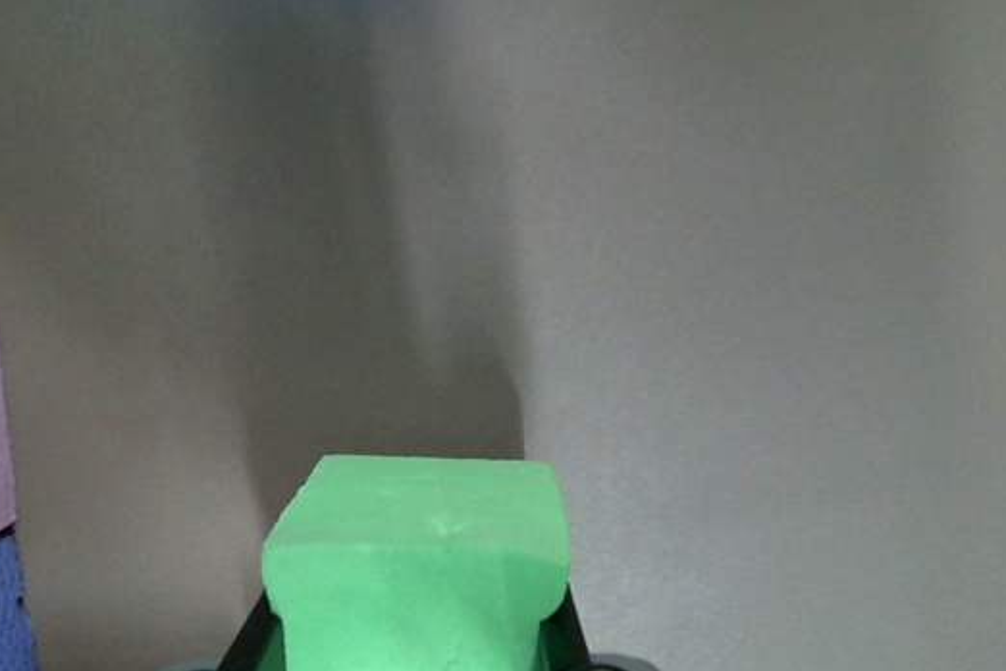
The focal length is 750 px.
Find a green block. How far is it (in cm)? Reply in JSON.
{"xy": [417, 573], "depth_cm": 13.4}
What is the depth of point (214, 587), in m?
0.212
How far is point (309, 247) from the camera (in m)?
0.207
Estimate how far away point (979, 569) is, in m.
0.222
